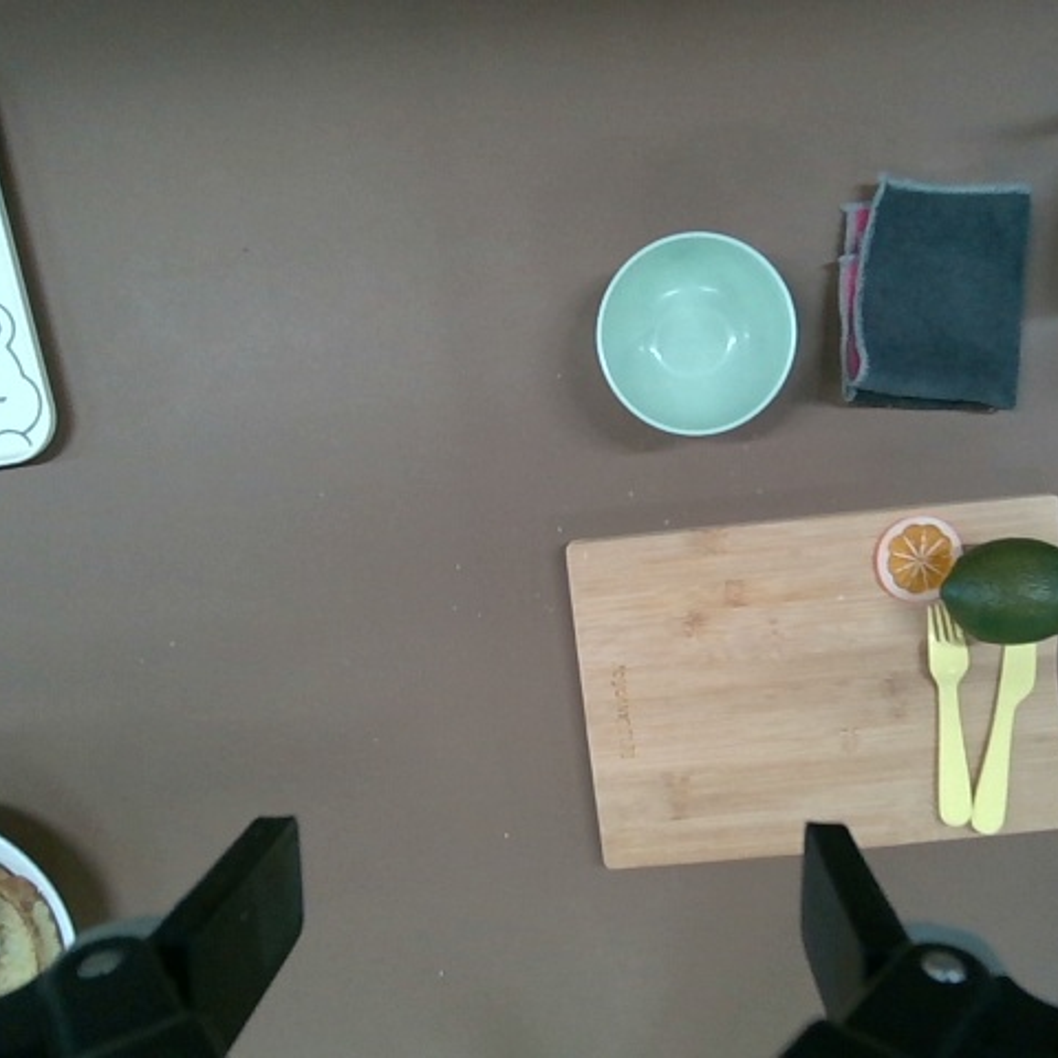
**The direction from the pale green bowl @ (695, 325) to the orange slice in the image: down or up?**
down

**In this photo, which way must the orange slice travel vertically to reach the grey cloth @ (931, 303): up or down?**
up

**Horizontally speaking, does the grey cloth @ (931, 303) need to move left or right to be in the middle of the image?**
left

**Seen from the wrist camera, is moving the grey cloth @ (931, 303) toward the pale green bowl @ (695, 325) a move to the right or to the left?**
left

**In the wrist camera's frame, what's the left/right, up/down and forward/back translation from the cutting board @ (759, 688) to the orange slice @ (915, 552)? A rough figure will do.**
right by 100mm, up by 94mm, back by 22mm

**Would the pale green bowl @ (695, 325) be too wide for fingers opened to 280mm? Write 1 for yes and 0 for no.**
0

